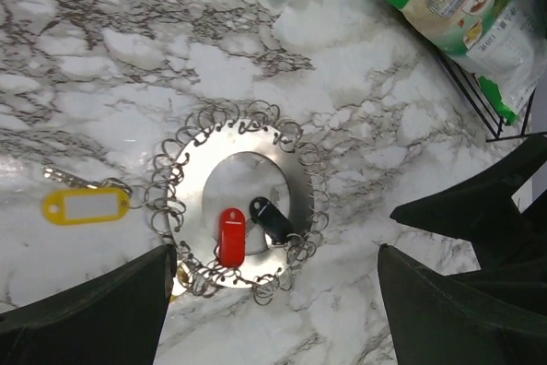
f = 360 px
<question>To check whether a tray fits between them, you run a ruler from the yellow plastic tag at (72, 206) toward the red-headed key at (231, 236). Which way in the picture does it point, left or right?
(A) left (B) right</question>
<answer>B</answer>
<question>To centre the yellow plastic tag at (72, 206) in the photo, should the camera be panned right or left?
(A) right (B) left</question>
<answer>B</answer>
